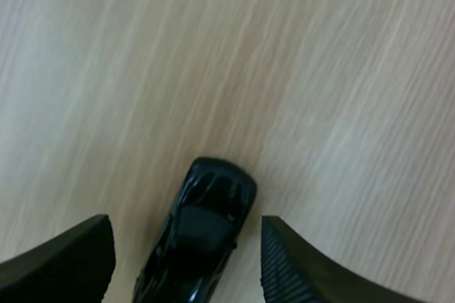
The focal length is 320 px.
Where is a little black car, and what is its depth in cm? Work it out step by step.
Location: (196, 257)
Edges: (160, 233), (226, 264)
Apparent span = √((226 − 160)² + (264 − 233)²) = 73 px
Real span ≈ 2.7 cm
Distance from the camera = focal length × real span / apparent span = 320 × 2.7 / 73 = 11.8 cm
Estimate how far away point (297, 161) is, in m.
0.13
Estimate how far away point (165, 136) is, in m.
0.13
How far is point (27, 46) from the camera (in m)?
0.13
